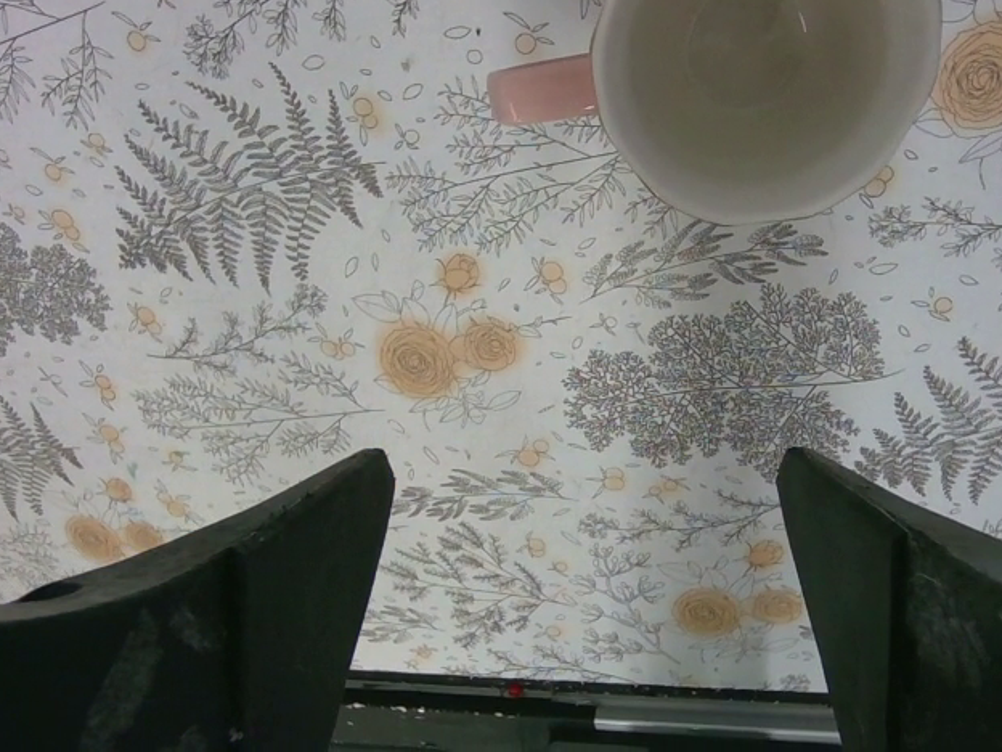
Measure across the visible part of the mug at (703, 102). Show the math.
True size ≈ 11.6 cm
Edges: (492, 102), (922, 102)
Size in the image = 922 - 492 = 430 px
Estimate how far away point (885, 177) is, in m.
0.284
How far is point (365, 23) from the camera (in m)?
0.287
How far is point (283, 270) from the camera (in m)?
0.347
